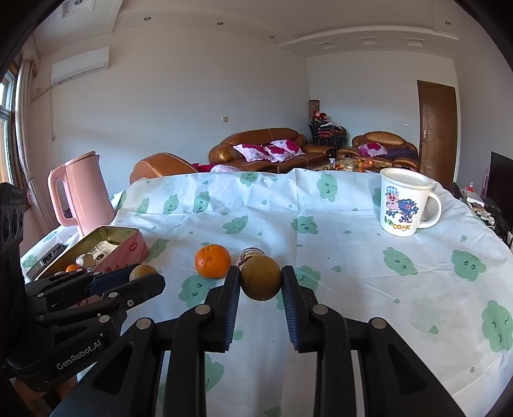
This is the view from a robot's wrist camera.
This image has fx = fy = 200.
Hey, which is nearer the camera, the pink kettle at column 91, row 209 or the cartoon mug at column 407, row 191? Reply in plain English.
Out of the pink kettle at column 91, row 209 and the cartoon mug at column 407, row 191, closest to the camera is the cartoon mug.
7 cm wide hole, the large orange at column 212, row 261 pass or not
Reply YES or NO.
YES.
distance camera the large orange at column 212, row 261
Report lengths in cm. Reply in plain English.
The camera is separated from the large orange at column 212, row 261 by 22.5 cm.
